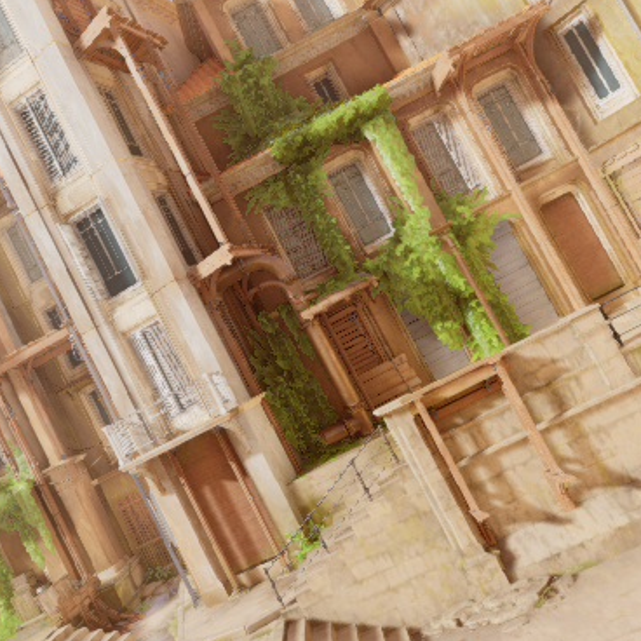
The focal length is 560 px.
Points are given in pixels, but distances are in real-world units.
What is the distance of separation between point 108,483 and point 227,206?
11.4 meters

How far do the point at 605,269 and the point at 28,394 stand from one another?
64.3ft

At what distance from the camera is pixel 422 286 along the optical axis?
17.7 metres

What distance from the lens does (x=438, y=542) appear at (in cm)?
1216

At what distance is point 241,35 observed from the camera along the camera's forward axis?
21198 mm

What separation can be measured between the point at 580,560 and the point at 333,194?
11915mm

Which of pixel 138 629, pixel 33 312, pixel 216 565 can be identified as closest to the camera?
pixel 216 565

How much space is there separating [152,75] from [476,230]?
1247cm

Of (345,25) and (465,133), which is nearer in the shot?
(465,133)

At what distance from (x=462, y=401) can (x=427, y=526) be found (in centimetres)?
280

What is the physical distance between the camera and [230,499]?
14.8m

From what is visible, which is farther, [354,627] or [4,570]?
[4,570]

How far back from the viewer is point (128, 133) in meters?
17.6

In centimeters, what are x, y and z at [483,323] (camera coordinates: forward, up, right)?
(1748, -16, 461)

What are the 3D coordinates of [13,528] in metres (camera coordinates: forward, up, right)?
(18.02, -7.49, -11.08)

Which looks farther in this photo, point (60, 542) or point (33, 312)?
point (33, 312)

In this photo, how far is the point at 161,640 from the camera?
1393 centimetres

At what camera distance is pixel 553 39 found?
19.0 metres

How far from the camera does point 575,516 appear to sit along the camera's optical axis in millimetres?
12251

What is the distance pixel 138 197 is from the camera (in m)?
15.4

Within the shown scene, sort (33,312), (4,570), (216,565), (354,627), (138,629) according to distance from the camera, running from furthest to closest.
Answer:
(33,312)
(4,570)
(138,629)
(216,565)
(354,627)

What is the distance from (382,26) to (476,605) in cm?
1870

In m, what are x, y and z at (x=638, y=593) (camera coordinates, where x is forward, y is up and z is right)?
(10.42, -4.83, 5.46)
